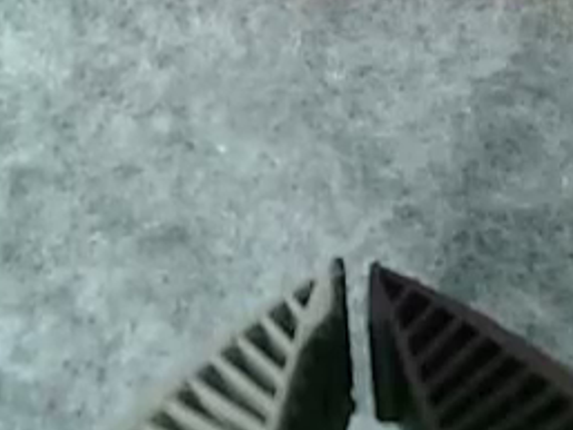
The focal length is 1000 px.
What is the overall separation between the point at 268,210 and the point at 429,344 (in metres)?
0.054

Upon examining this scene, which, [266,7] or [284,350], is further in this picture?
[266,7]

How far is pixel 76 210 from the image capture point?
0.179 m

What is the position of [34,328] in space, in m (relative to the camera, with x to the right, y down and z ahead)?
(-0.041, 0.019, 0.180)

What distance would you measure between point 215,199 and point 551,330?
59 millimetres

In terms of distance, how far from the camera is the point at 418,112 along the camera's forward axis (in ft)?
0.507

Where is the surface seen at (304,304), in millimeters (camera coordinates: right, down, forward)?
(2, 10, 121)

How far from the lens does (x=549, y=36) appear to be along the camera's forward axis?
0.145 m

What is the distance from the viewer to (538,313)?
141mm

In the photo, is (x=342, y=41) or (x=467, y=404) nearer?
(x=467, y=404)

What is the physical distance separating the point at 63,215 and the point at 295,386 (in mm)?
87

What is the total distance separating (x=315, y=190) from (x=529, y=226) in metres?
0.037

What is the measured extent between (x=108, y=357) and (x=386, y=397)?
6.5 cm

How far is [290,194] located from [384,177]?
0.016 metres

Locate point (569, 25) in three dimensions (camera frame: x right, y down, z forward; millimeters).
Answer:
(41, -28, 142)

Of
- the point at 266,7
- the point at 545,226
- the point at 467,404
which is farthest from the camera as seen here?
the point at 266,7

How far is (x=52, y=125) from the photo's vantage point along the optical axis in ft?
0.600

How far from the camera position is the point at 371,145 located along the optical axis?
15.7 centimetres

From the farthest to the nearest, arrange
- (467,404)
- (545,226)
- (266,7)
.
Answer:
(266,7), (545,226), (467,404)

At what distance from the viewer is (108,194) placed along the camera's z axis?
0.177m

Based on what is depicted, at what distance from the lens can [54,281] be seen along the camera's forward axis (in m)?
0.180

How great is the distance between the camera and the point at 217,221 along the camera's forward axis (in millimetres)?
166

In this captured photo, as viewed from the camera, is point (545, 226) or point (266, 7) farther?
point (266, 7)
